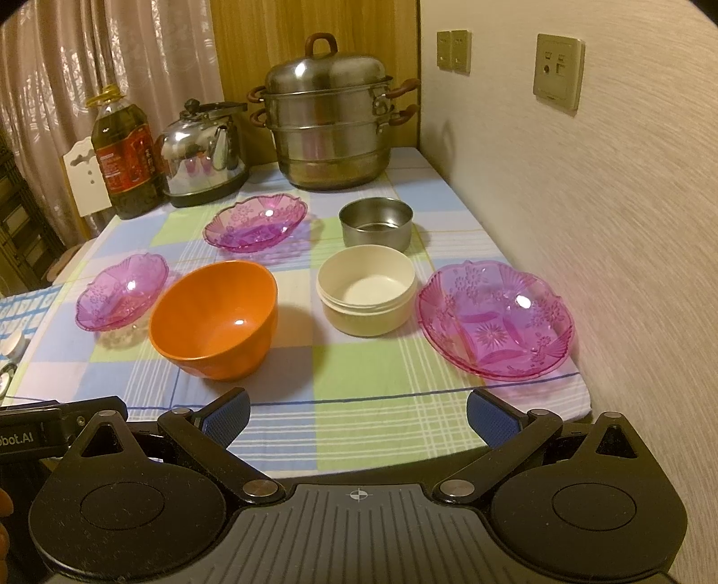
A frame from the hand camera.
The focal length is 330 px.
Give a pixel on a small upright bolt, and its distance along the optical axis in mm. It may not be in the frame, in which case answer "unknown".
unknown
How far do you reckon the spot at (x=388, y=432) is from the spot at (x=196, y=213)? In mm, please.
around 627 mm
Quick one: depth of the oil bottle? In mm, please. It may not be in the frame, in which case answer "unknown".
around 591 mm
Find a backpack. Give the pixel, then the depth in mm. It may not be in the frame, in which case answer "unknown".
unknown
Find the orange bowl. Give the pixel, then the depth in mm. It may not be in the frame, in which case answer "unknown".
(x=214, y=315), 388 mm
Compare the depth of the kettle and the spot at (x=583, y=543). Which is farther? It may not be in the frame, in which case answer "unknown".
the kettle
Please determine how far apart the spot at (x=407, y=318) and the checked tablecloth at (x=359, y=373) are. In mm, please. It may not be in the frame, in which case answer "unknown".
around 90 mm
